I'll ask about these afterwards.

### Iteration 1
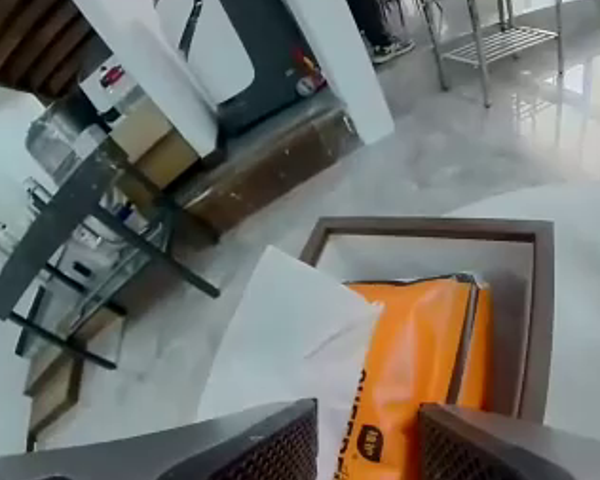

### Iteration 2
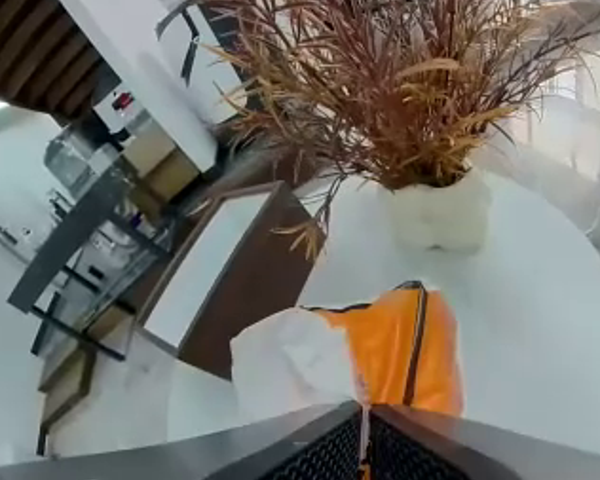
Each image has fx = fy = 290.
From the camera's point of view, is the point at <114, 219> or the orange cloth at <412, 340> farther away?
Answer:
point at <114, 219>
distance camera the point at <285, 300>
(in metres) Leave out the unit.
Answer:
0.3
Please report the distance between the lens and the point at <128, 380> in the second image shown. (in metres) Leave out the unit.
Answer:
1.7
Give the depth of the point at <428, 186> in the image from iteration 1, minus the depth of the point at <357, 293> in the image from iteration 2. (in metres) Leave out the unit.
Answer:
0.9
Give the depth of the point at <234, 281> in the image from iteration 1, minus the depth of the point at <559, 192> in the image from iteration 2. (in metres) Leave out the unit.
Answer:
0.6
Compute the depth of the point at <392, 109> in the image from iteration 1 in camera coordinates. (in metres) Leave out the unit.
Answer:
1.7
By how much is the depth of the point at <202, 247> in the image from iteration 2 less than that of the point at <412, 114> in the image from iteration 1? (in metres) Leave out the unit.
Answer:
1.2
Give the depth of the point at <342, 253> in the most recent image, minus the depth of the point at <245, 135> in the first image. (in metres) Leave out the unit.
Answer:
-1.5
